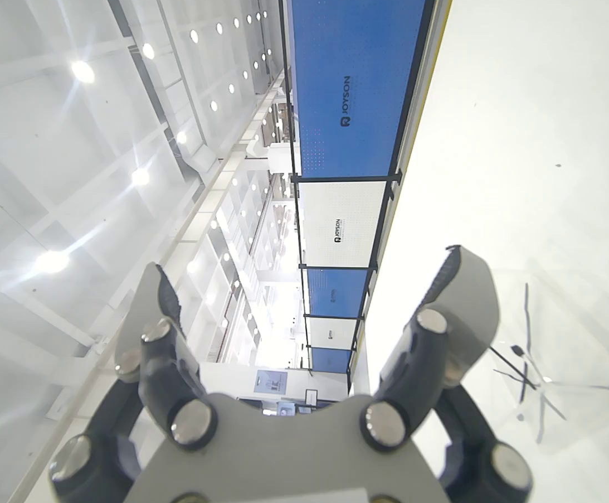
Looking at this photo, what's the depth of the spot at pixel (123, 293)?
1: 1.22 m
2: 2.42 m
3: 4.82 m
3
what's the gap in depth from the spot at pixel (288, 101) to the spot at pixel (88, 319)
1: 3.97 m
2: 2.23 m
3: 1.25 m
2
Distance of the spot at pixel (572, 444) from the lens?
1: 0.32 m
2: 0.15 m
2
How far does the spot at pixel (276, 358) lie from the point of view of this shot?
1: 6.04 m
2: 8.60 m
1
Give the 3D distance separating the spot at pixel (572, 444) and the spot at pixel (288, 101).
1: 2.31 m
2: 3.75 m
1
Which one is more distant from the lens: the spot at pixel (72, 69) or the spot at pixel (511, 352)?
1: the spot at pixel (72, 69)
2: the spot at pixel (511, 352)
1
